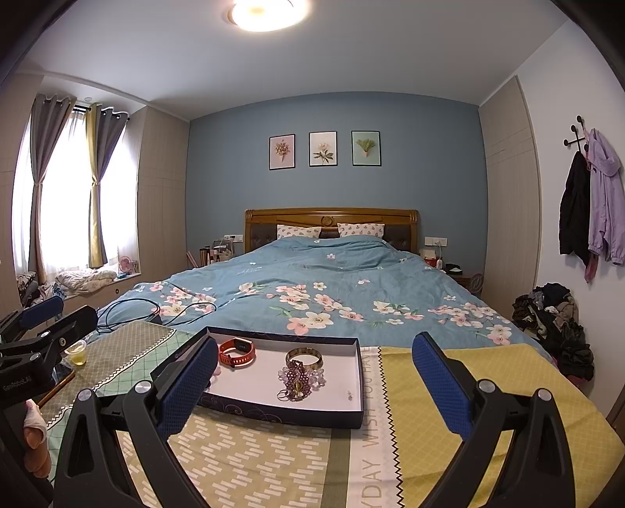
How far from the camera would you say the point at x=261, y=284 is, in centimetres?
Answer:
101.9 cm
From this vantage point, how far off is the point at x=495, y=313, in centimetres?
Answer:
72.4 cm
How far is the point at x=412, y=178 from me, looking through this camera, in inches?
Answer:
85.6 in
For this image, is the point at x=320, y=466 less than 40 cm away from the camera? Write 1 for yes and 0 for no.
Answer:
1
